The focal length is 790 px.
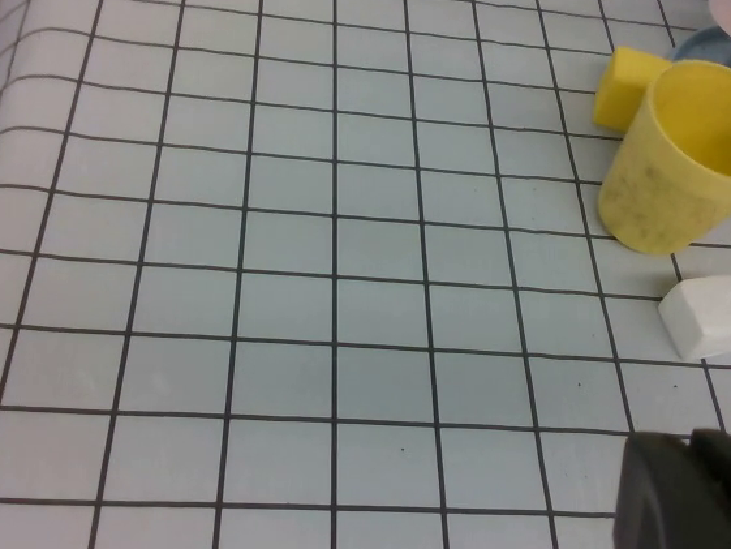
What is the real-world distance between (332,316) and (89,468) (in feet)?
0.45

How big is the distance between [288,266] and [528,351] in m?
0.14

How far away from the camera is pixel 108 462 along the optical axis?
0.36m

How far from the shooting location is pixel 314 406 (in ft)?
1.27

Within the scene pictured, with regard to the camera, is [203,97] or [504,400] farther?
[203,97]

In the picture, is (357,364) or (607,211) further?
(607,211)

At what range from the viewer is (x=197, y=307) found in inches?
16.13

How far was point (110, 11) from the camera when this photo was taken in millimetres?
531

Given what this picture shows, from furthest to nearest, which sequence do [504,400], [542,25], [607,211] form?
[542,25] → [607,211] → [504,400]

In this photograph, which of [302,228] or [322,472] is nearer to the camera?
[322,472]

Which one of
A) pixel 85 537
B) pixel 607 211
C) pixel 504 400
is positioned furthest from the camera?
pixel 607 211

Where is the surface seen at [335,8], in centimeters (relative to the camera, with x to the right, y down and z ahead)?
(-2.1, -18.9, 57.0)

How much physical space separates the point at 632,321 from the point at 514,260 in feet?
0.24

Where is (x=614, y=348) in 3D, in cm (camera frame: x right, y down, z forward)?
(13.6, 4.1, 43.2)

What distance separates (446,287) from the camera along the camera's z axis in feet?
1.45

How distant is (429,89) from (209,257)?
20.2 cm

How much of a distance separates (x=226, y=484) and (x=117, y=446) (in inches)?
2.04

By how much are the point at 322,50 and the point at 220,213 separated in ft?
0.52

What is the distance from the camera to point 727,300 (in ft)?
1.39

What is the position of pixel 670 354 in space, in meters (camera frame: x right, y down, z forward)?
(0.167, 0.044, 0.433)

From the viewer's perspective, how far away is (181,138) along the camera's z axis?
47.6cm

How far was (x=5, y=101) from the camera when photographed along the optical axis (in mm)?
478

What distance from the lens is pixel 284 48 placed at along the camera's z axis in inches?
21.15
